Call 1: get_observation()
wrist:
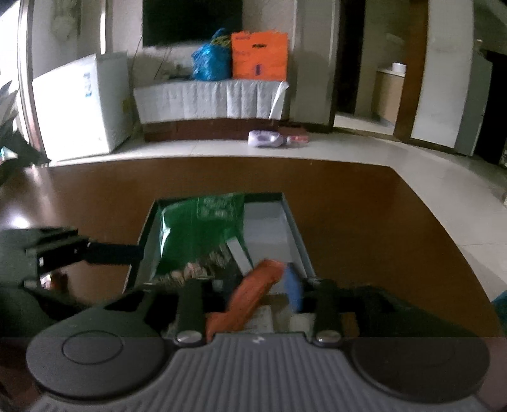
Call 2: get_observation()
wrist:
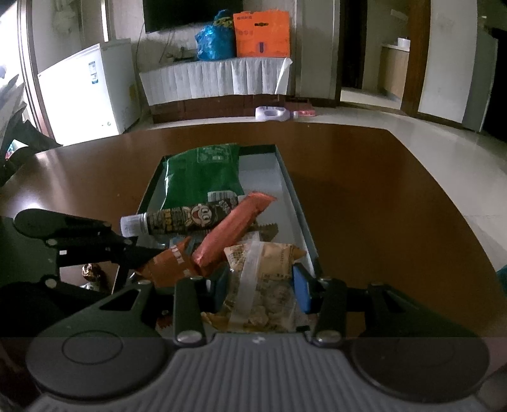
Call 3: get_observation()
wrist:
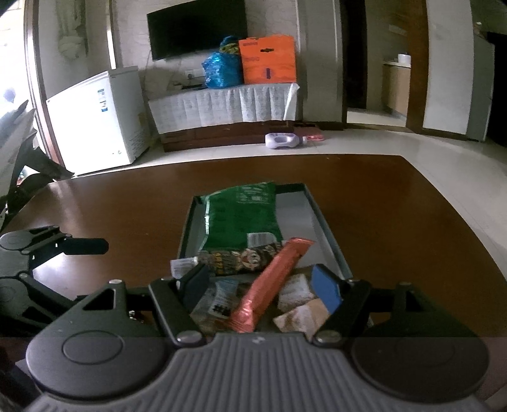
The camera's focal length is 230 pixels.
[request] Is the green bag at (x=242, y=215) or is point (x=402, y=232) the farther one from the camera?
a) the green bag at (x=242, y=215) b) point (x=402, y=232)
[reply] b)
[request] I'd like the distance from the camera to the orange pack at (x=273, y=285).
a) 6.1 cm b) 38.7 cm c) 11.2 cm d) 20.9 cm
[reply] d)
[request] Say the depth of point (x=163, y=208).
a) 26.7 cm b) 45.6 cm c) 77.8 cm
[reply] b)
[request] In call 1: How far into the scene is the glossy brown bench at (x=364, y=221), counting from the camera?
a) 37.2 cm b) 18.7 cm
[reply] a)
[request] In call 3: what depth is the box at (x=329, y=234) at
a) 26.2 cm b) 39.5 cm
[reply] a)
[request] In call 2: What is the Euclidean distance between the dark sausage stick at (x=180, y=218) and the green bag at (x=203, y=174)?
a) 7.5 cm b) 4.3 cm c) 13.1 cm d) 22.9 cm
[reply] a)
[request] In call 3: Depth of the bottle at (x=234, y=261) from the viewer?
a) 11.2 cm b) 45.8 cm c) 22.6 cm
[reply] c)
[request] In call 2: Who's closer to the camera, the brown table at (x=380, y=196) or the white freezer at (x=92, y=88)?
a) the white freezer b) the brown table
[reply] b)
